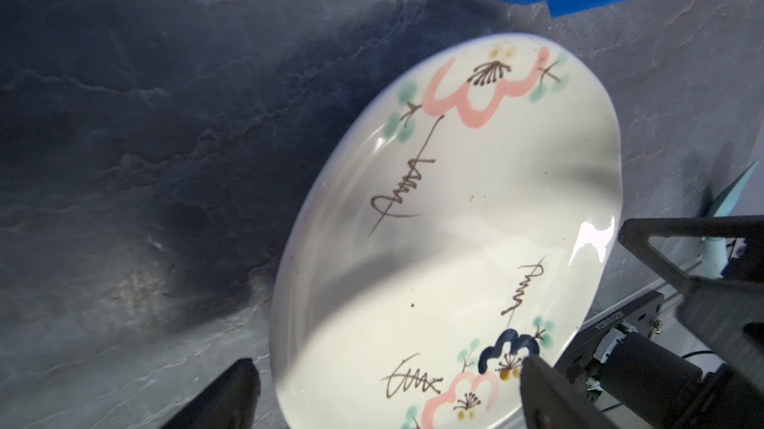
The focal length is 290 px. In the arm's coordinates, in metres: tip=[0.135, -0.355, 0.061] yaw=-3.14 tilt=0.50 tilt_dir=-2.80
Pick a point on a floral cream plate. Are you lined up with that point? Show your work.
Floral cream plate: at (446, 227)
Going straight down, the gripper lands at: (349, 327)
Offset right in the picture ≈ 0.050 m
Offset up in the picture ≈ 0.032 m
Picture right, in the arm's axes = (cos(yaw), sin(yaw)) = (cos(-3.14), sin(-3.14)) = (-1.000, -0.002)
Picture up, in the arm's axes = (-sin(yaw), cos(yaw)) = (0.002, -1.000)
Move = offset right × picture right + offset up × picture up = 0.050 × (-1.000, -0.002) + 0.032 × (0.002, -1.000) = (-0.050, -0.032) m
Target = tip + move = (0.135, -0.355) + (-0.050, -0.032) = (0.085, -0.387) m
Distance to move = √((-0.050)² + (-0.032)²) = 0.059 m
Lined up (within 0.02 m)? 0.059 ≥ 0.02, so no
